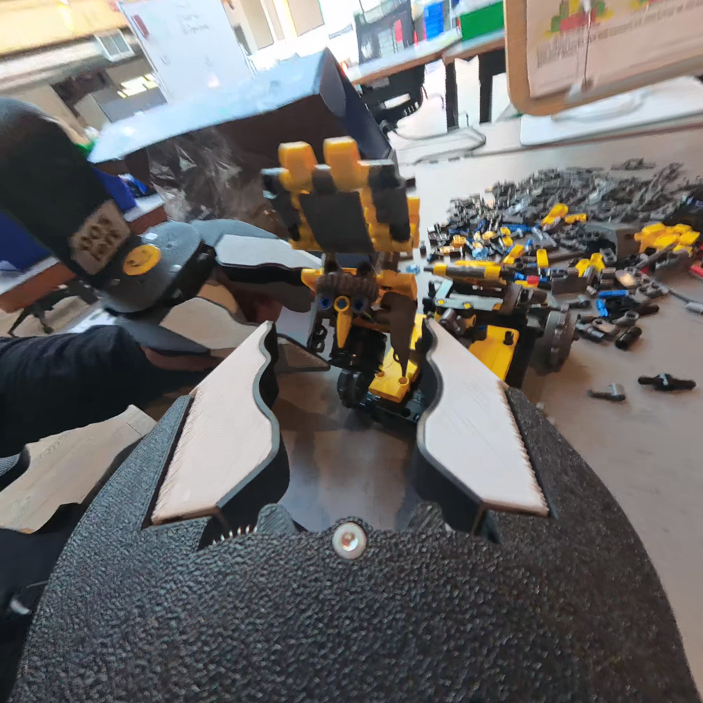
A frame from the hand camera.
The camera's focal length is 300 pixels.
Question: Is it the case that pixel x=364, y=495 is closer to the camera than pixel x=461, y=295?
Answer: yes

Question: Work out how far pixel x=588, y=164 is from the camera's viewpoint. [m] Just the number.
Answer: 0.374

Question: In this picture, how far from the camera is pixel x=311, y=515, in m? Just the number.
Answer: 0.184

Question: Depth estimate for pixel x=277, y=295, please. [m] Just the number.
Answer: 0.216

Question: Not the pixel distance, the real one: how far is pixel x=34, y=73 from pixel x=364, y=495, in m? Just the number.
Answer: 7.154

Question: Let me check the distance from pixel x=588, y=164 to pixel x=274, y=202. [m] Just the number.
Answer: 0.454

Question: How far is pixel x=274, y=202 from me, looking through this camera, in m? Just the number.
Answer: 0.113

